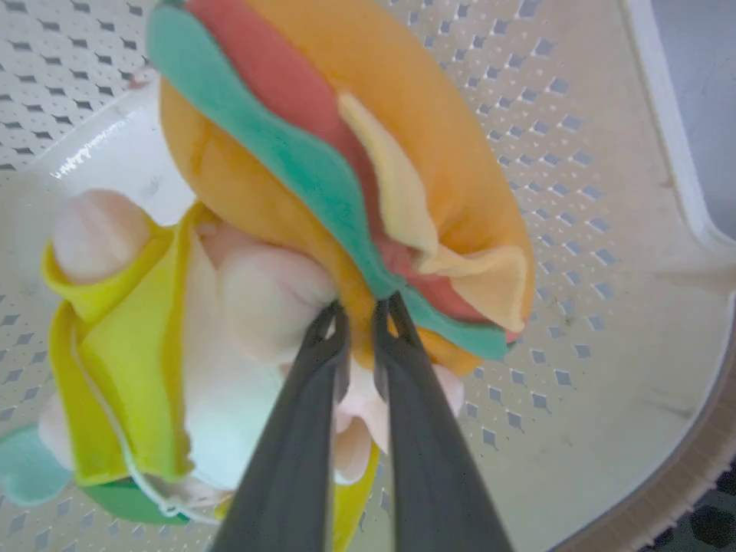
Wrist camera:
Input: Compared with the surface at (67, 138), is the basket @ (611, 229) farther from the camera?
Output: No.
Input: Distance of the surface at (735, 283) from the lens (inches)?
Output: Somewhere near 3.6 in.
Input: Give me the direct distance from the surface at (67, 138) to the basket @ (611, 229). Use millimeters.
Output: I get 248 mm.
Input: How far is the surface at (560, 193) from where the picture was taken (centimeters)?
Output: The camera is 13.5 cm from the surface at (560, 193).
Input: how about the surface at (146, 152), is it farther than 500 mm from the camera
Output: No.
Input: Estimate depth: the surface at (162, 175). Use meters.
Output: Looks like 0.210 m.
